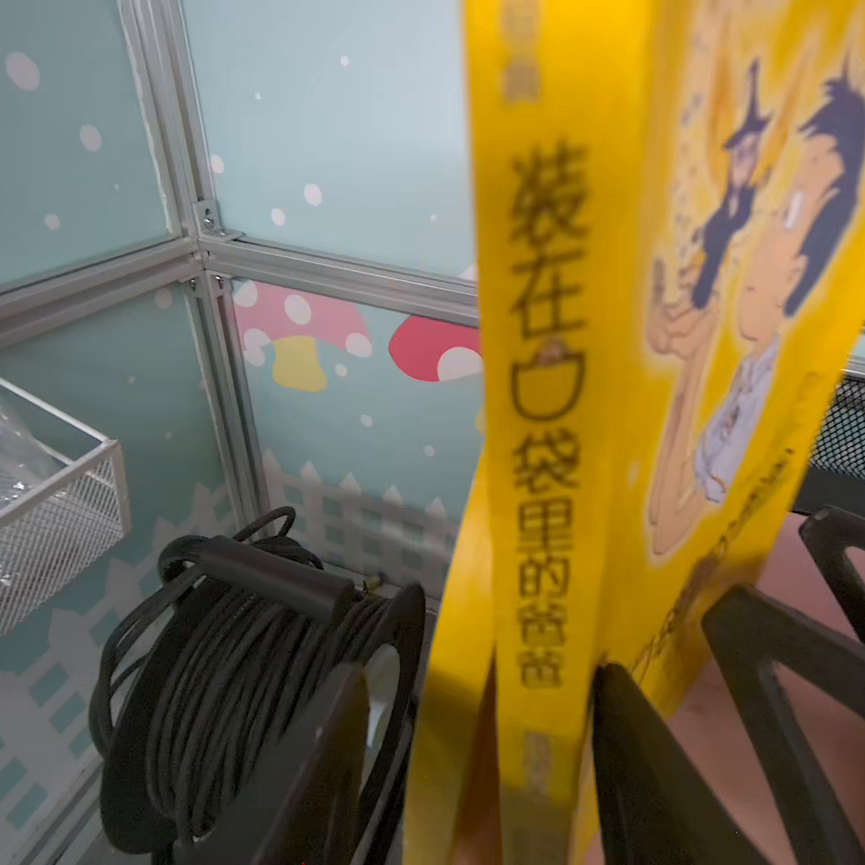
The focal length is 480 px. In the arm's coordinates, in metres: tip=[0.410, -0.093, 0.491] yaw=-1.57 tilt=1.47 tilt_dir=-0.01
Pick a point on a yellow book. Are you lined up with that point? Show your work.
Yellow book: pixel (699, 142)
Spot straight below the gripper: (472, 692)
Gap right in the picture ≈ 0.019 m
Gap up in the picture ≈ 0.016 m
Picture right, in the arm's axes = (cos(yaw), sin(yaw)) = (cos(-1.57), sin(-1.57)) = (0.001, -1.000)
Picture up, in the arm's axes = (-sin(yaw), cos(yaw)) = (1.000, 0.001)
Move = gap right · picture right + gap up · picture up = 0.019 · (0.001, -1.000) + 0.016 · (1.000, 0.001) = (0.016, -0.019) m
Goal = tip + move = (0.410, -0.093) + (0.016, -0.019) = (0.426, -0.112) m
Length of the move = √(0.016² + (-0.019)²) = 0.025 m
Lined up (within 0.02 m)? 0.025 ≥ 0.02, so no
